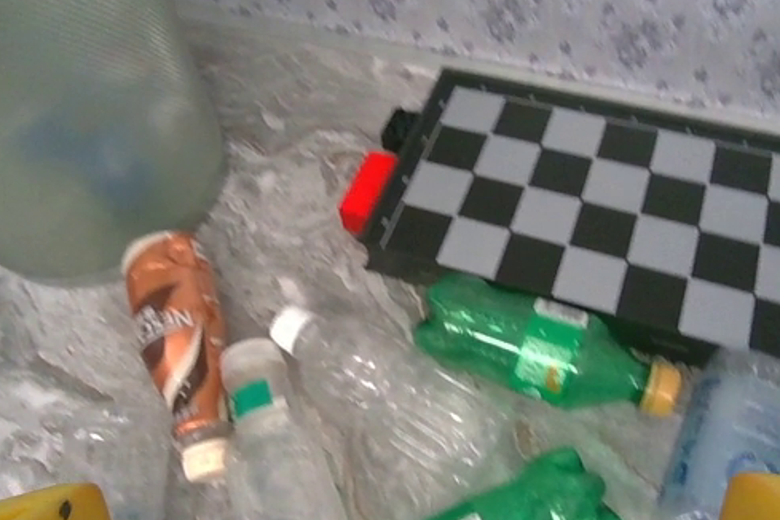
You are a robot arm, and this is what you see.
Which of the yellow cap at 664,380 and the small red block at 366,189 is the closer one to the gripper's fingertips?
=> yellow cap
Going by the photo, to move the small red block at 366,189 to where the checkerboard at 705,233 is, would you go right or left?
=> right
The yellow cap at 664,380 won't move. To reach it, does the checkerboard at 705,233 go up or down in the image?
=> down
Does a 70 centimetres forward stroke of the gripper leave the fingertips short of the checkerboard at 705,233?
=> no
